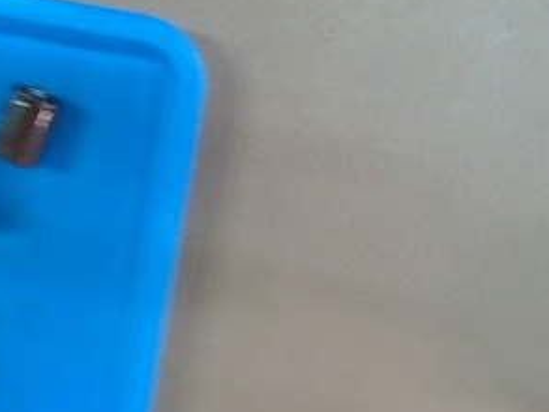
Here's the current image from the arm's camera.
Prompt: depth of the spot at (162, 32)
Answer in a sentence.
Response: The spot at (162, 32) sits 0.400 m from the camera.

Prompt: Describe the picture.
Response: A blurry view shows part of a blue tray with a small, shiny brown object in it, on a plain grayish-beige surface.

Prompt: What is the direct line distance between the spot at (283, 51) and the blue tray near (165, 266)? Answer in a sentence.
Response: The spot at (283, 51) and the blue tray near (165, 266) sit about 0.141 m from each other.

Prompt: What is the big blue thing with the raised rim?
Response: A plastic tray

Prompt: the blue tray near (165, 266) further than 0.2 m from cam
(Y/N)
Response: Y.

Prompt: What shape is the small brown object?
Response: It looks like a short cylinder.

